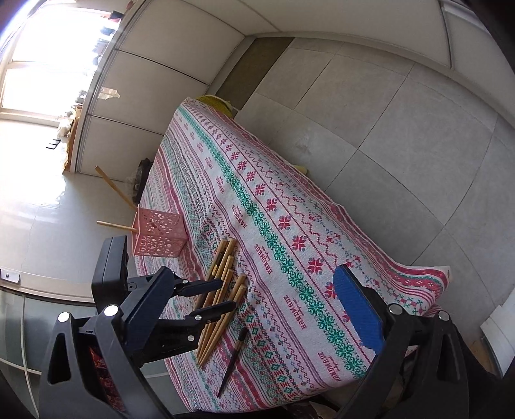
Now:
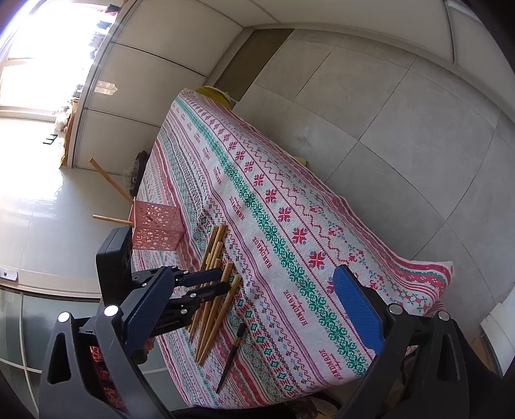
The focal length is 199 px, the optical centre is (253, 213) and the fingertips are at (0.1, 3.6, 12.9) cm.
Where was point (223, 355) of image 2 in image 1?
[224, 360]
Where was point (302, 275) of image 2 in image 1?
[301, 280]
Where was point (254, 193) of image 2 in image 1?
[255, 202]
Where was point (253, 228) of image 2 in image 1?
[254, 235]
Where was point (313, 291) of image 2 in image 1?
[311, 296]
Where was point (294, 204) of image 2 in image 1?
[294, 213]
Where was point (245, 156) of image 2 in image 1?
[246, 166]
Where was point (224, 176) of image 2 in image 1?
[227, 185]
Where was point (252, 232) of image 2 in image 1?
[253, 239]
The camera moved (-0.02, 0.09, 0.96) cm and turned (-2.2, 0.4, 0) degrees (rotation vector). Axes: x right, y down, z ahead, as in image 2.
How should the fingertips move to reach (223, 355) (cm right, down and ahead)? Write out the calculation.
In image 1: (224, 360)
Lens distortion: too large to triangulate
Depth ~ 24.8 cm
Right of the camera ~ -4.8 cm
Down from the camera ~ 22.2 cm
From the fingertips = (right, down, depth) - fingertips = (-4.8, 22.2, 24.8) - (0.1, 3.6, 12.9) = (-4.9, 18.6, 11.9) cm
If I closed now, would that point be between the fingertips? no
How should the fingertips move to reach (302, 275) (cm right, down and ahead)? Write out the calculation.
In image 1: (301, 280)
Lens distortion: small
With the camera's turn undone = (301, 280) rotated by (2.2, -0.4, 0) degrees = (299, 271)
Disparity in y = 271 - 275 = -4 px, too small to triangulate
Depth ~ 17.4 cm
Right of the camera ~ 4.5 cm
Down from the camera ~ 5.7 cm
From the fingertips = (right, down, depth) - fingertips = (4.5, 5.7, 17.4) - (0.1, 3.6, 12.9) = (4.4, 2.1, 4.5) cm
If I closed now, would that point be between the fingertips? no
